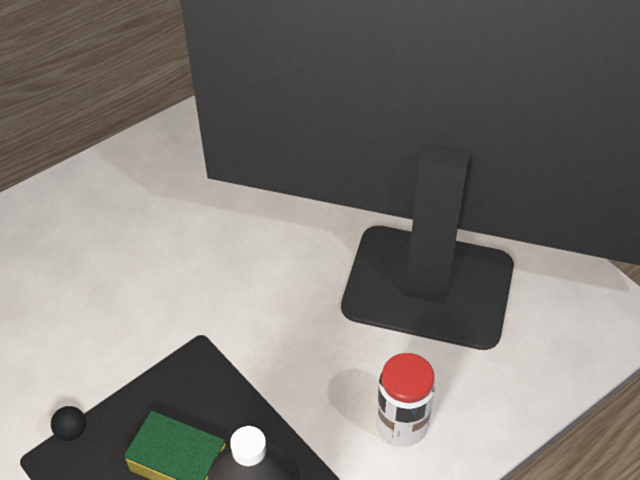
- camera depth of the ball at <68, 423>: 1137 millimeters.
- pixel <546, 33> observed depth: 928 millimeters.
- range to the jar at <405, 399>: 1065 millimeters.
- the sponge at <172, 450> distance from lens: 1112 millimeters.
